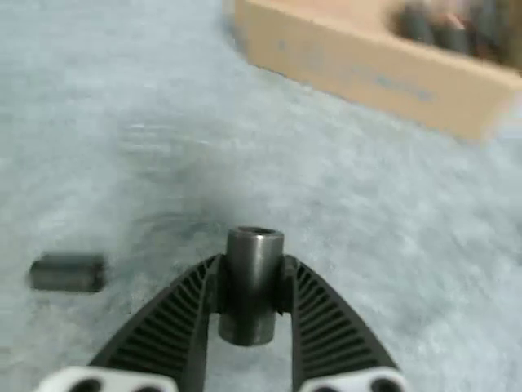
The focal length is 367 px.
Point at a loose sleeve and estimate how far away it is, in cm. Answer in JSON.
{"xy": [68, 274], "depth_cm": 18.8}
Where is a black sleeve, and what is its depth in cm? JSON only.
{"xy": [254, 246], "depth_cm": 11.0}
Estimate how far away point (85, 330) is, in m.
0.188
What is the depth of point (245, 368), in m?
0.172
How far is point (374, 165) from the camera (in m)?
0.209
